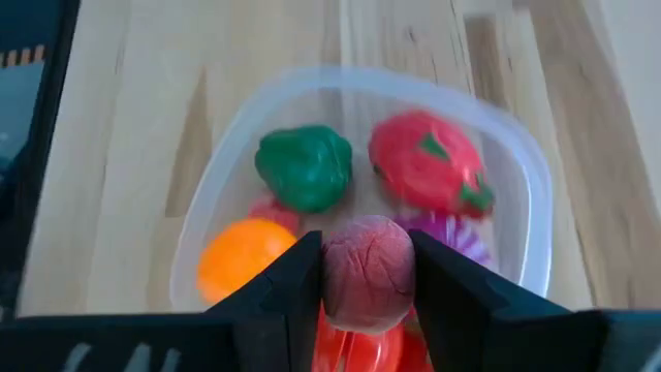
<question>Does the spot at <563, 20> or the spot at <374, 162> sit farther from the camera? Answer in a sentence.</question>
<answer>Of the spot at <563, 20> and the spot at <374, 162>, the camera is farther from the spot at <563, 20>.</answer>
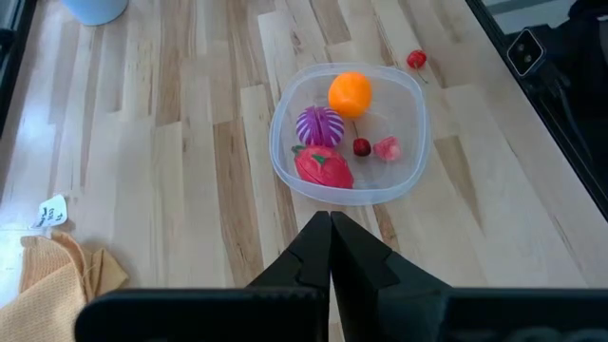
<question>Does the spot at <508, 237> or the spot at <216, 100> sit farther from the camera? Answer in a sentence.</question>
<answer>Of the spot at <508, 237> and the spot at <216, 100>, the camera is farther from the spot at <216, 100>.</answer>
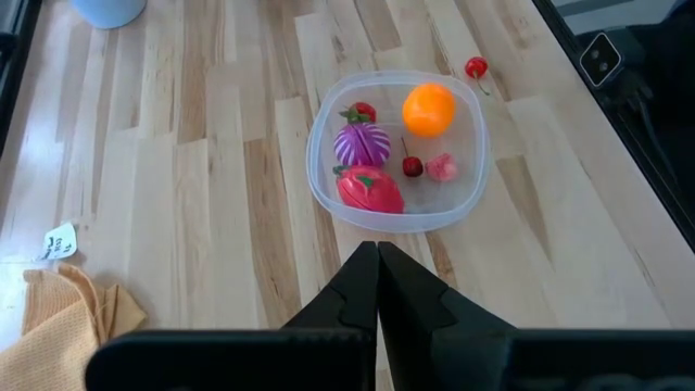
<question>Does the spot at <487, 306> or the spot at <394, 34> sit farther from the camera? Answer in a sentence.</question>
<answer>Of the spot at <487, 306> and the spot at <394, 34>, the camera is farther from the spot at <394, 34>.</answer>
